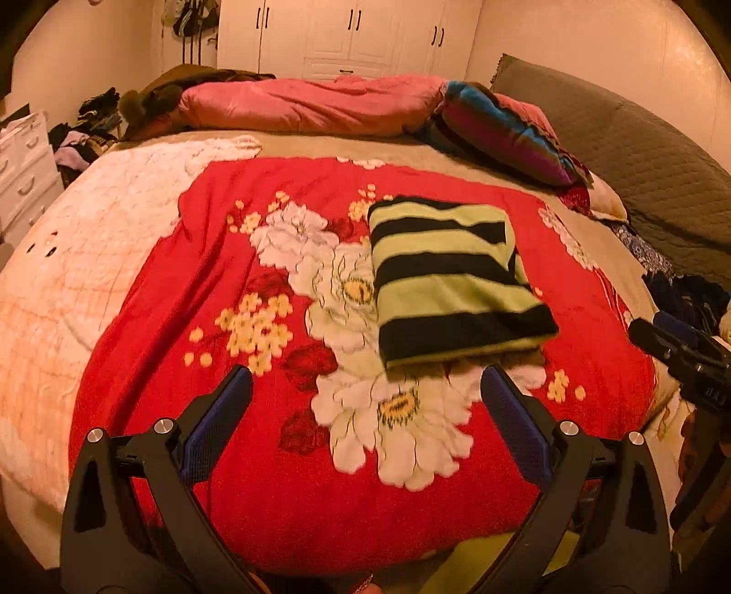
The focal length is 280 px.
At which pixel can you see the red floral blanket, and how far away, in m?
(192, 292), 0.278 m

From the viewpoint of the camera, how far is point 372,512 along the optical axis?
0.569ft

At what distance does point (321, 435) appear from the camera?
0.217m

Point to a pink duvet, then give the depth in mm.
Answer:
(310, 105), 717 mm

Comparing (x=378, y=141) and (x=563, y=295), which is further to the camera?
(x=378, y=141)

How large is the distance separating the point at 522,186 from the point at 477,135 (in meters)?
0.222

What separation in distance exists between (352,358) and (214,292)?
18.1cm

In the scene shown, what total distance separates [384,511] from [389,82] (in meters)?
1.044

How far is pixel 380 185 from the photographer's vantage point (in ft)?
1.753

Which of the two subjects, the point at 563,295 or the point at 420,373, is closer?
the point at 420,373

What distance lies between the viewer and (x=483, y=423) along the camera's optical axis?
0.233 metres

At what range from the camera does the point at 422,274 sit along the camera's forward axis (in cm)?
28.9

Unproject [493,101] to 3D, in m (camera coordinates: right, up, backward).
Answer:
(0.370, 0.546, -0.615)

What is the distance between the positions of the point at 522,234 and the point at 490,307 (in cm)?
32.8

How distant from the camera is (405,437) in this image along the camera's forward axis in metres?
0.222

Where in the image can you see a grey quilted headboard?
(640,155)

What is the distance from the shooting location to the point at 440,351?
25.5 centimetres

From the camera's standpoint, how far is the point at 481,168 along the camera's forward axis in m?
0.791

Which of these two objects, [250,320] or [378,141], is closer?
[250,320]

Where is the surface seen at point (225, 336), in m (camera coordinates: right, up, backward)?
(-0.145, -0.047, -0.263)

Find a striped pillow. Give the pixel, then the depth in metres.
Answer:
[502,128], 0.661 metres
